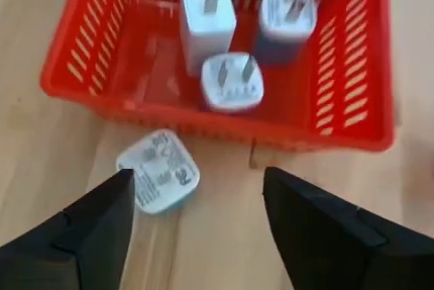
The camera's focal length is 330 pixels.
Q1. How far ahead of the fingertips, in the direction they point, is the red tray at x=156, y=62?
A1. ~4.5in.

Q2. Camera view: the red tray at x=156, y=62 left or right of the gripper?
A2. Left.

